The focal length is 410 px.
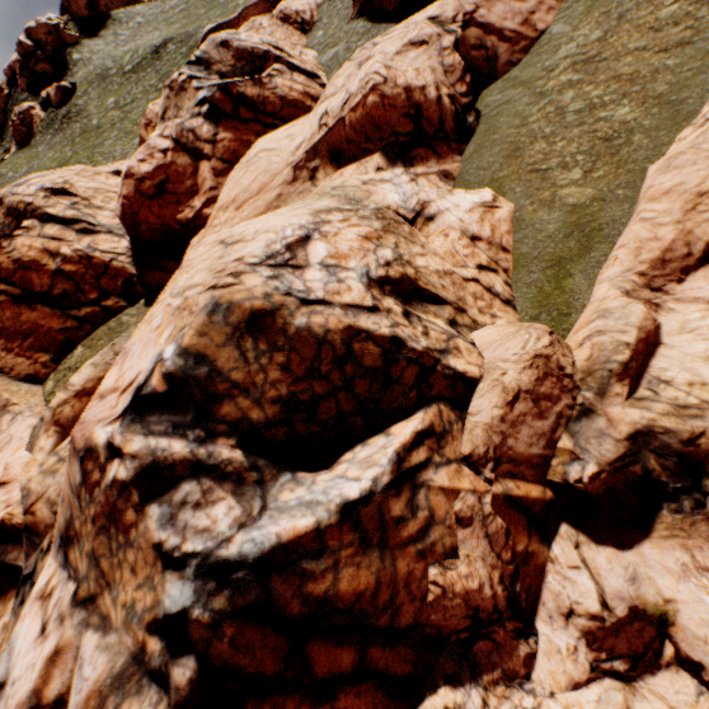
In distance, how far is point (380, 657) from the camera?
6.75m

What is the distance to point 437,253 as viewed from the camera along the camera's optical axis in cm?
1151

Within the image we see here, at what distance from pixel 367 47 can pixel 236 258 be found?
1703cm

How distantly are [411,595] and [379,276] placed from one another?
627 cm

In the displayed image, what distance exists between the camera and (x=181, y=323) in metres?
8.39

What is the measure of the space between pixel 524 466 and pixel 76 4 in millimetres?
88455

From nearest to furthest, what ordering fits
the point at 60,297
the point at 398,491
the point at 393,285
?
the point at 398,491 → the point at 393,285 → the point at 60,297

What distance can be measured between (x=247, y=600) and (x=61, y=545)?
196 inches

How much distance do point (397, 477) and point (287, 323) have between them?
3526 mm

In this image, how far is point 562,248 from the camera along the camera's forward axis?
1204 cm

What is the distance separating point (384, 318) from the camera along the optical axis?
8.31 m

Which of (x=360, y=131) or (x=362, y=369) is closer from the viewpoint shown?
(x=362, y=369)

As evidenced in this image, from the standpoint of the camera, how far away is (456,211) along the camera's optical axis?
13.5m

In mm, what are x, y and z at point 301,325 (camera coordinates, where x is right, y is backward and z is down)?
(-1003, -7942, -552)

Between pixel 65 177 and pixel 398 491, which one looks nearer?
pixel 398 491

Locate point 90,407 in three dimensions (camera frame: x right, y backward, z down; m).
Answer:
(-5.54, -8.85, 1.11)

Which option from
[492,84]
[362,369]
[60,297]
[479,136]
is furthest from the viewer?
[60,297]

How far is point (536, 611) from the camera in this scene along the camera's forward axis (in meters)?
7.51

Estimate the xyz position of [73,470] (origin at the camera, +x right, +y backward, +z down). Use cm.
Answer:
(-553, -831, 230)

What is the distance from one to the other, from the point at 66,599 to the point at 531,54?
24.5 m

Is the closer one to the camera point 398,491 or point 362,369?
point 398,491

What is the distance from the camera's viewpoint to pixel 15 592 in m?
14.8

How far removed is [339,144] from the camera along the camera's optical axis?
17.0m
